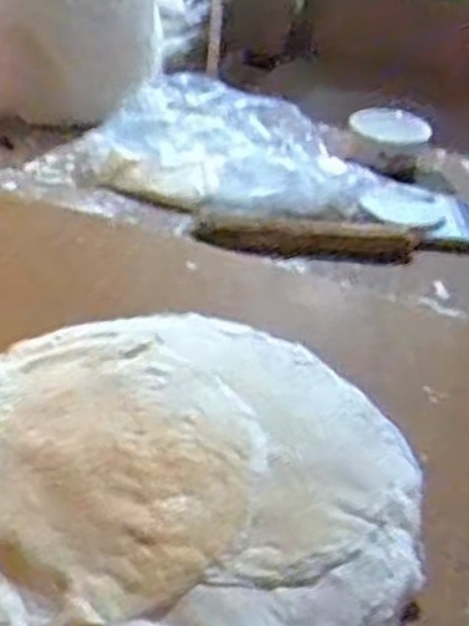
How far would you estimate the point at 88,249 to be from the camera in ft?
4.024

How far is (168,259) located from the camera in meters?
1.250

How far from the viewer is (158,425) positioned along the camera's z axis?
869 mm

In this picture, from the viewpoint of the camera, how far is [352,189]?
1.474 meters

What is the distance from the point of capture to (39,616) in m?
0.713

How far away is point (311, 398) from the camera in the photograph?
38.56 inches

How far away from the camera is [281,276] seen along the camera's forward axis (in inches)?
52.97

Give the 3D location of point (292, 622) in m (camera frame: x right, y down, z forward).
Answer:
(0.050, 0.269, 0.748)

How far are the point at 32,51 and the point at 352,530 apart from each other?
3.809ft

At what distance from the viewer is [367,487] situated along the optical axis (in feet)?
2.940

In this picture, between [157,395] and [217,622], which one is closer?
[217,622]

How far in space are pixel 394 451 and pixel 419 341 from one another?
24.6cm

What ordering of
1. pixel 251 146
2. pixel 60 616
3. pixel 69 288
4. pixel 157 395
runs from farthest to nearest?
pixel 251 146 → pixel 69 288 → pixel 157 395 → pixel 60 616

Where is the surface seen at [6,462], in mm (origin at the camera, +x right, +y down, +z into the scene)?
(-226, 148, 837)

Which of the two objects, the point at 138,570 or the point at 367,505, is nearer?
the point at 138,570

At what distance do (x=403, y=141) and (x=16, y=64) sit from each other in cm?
75.0

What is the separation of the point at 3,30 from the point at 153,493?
43.82 inches

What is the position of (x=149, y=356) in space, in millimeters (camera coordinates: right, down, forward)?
(-95, 49, 962)

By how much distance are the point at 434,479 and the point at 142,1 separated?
1144 mm

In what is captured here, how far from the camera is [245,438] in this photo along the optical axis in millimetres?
877

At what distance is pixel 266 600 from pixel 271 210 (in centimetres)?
87.1

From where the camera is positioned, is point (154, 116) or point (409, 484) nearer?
point (409, 484)

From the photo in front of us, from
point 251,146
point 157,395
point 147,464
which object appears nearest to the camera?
point 147,464
